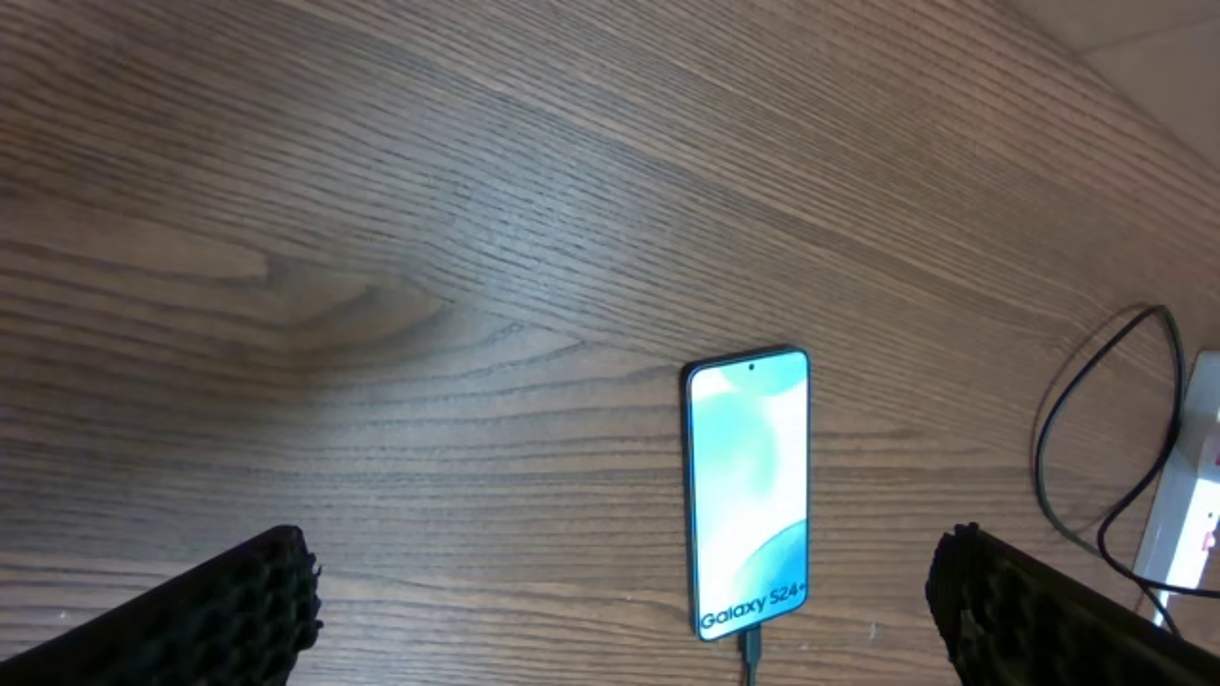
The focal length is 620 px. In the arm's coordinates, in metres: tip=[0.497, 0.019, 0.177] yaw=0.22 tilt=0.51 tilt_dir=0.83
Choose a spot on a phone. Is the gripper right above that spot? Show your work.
Phone: pixel (748, 403)
Where the gripper would land: (427, 356)
Error right in the image: about 0.156 m
Error up in the image: about -0.034 m
Image right, in the arm's axes = (cos(yaw), sin(yaw)) = (cos(0.22), sin(0.22)) = (0.976, 0.218)
Image up, in the arm's axes = (-sin(yaw), cos(yaw)) = (-0.218, 0.976)
Move = error right * image right + error up * image up = 0.156 * (0.976, 0.218) + (-0.034) * (-0.218, 0.976) = (0.160, 0.001) m
Target = tip + move = (0.497, 0.019) + (0.160, 0.001) = (0.657, 0.020) m
Distance to move = sqrt(0.160^2 + 0.001^2) = 0.160 m
Lined up (within 0.02 m)? 0.160 >= 0.02, so no
